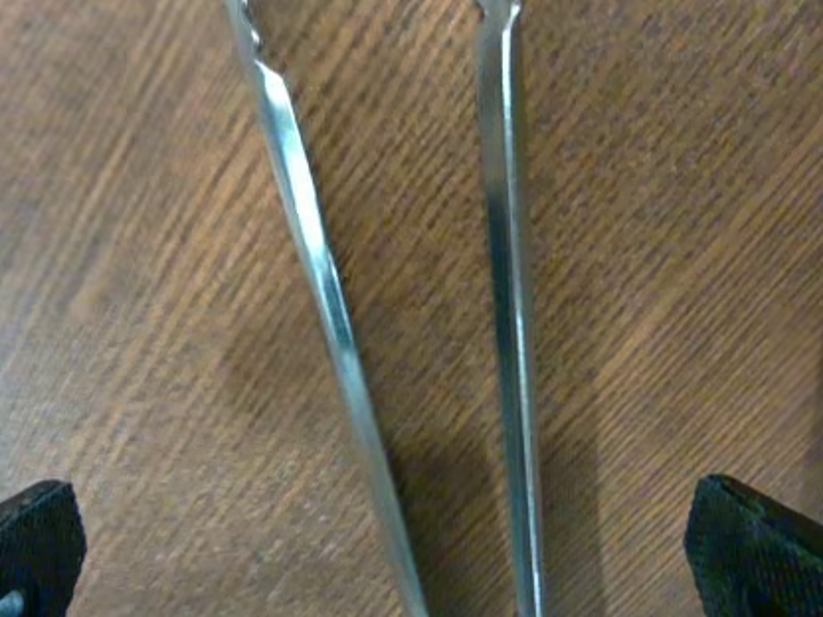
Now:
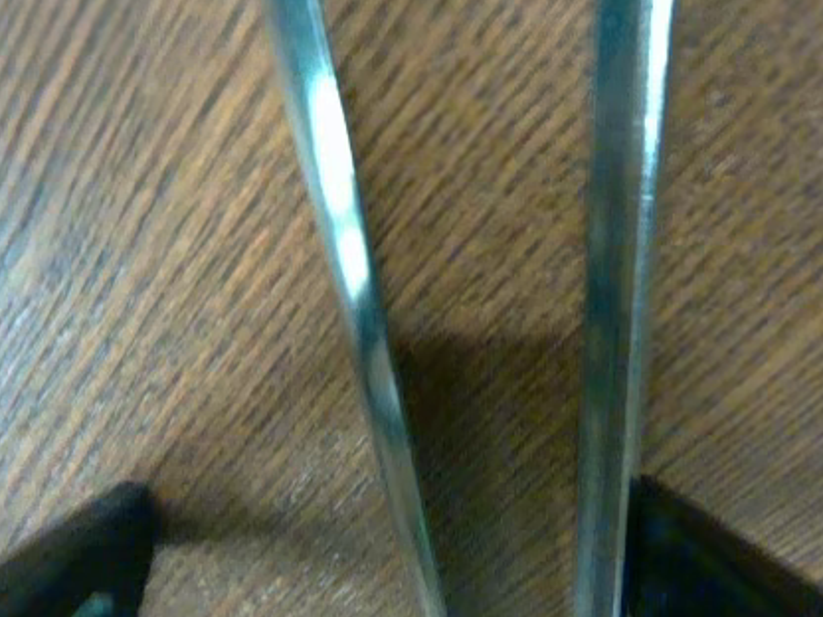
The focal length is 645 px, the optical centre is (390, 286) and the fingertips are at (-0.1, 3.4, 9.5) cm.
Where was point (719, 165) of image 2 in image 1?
[573, 201]
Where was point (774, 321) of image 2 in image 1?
[629, 309]
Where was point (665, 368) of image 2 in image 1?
[557, 348]
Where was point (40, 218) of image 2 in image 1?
[94, 263]
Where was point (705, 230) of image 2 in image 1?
[570, 246]
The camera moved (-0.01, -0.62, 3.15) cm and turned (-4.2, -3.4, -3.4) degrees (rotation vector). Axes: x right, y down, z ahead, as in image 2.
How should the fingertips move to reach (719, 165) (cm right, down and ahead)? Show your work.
In image 1: (573, 201)
Lens distortion: small
Without the rotation = (573, 201) rotated by (4.2, 3.4, 3.4) degrees = (624, 163)
Disparity in x = 624 − 719 = -95 px
Pixels from centre = 624 − 390 = 234 px
Depth = (focal length × move right − pixels from centre × move ahead) ÷ disparity = (645 × (-0.01) − 234 × 3.15) ÷ (-95) = (-6.45 − 737.1) ÷ (-95) = -743.55 ÷ (-95) = 7.8 cm
Right of the camera = (x − centre x) × depth ÷ focal length = (719 − 390) × 7.8 ÷ 645 = 4.0 cm
Down from the camera = (y − centre y) × depth ÷ focal length = (165 − 286) × 7.8 ÷ 645 = -1.5 cm
From the fingertips = (right, down, depth) − fingertips = (4.0, -1.5, 7.8) − (-0.1, 3.4, 9.5) = (4.1, -4.9, -1.7) cm
Between the fingers? no
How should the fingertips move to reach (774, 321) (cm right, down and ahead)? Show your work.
In image 1: (629, 309)
Lens distortion: small
Without the rotation = (629, 309) rotated by (4.2, 3.4, 3.4) degrees = (673, 277)
Disparity in x = 673 − 774 = -101 px
Pixels from centre = 673 − 390 = 283 px
Depth = (focal length × move right − pixels from centre × move ahead) ÷ disparity = (645 × (-0.01) − 283 × 3.15) ÷ (-101) = (-6.45 − 891.45) ÷ (-101) = -897.9 ÷ (-101) = 8.9 cm
Right of the camera = (x − centre x) × depth ÷ focal length = (774 − 390) × 8.9 ÷ 645 = 5.3 cm
Down from the camera = (y − centre y) × depth ÷ focal length = (321 − 286) × 8.9 ÷ 645 = 0.5 cm
From the fingertips = (right, down, depth) − fingertips = (5.3, 0.5, 8.9) − (-0.1, 3.4, 9.5) = (5.4, -2.9, -0.6) cm
Between the fingers? no
